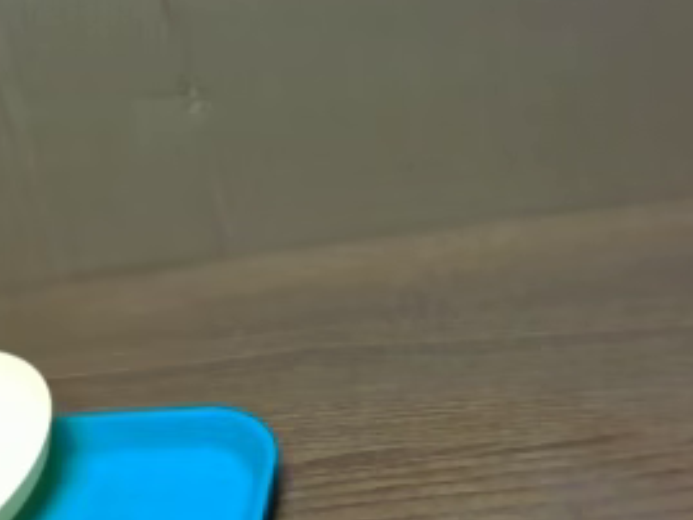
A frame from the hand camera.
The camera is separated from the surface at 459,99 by 23.2 inches.
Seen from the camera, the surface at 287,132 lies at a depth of 23.9 inches.
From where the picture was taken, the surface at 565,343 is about 18.3 inches away.
